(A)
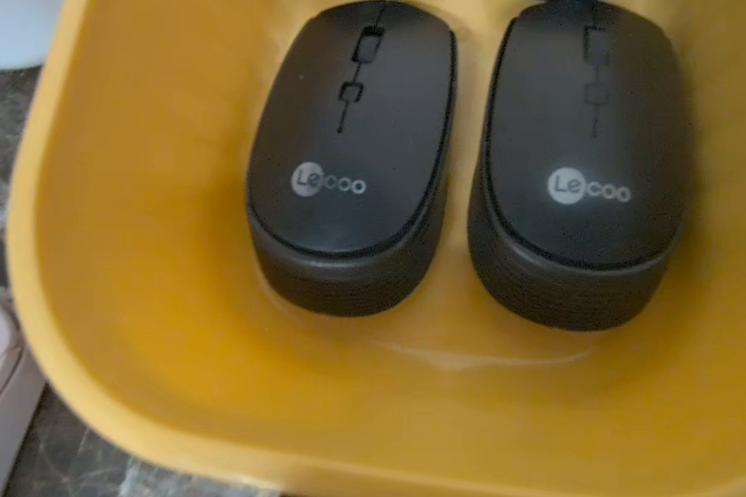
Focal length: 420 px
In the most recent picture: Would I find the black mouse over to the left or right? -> right
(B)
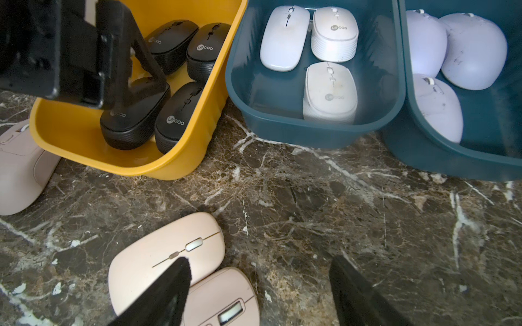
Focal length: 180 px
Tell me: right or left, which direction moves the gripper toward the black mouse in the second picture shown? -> left
